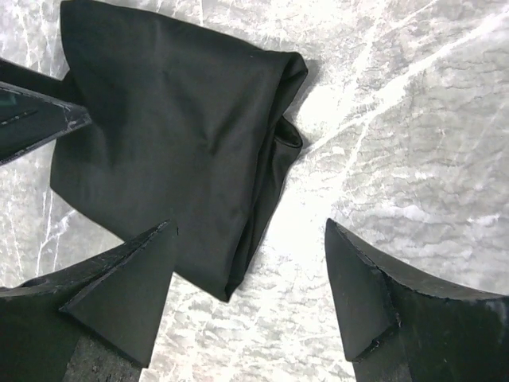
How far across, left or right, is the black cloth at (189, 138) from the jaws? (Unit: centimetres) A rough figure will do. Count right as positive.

-5

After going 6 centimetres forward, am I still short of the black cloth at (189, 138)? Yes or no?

Yes.

